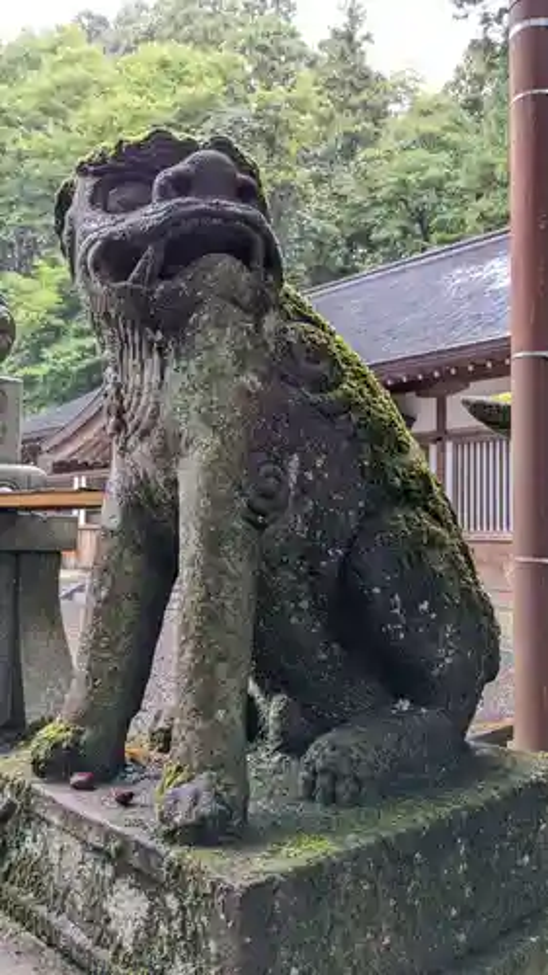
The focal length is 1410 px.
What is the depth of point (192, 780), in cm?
165.5
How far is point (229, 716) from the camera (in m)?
1.693
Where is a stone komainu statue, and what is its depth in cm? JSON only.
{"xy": [250, 511], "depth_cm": 177.2}
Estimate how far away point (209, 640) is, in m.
1.707
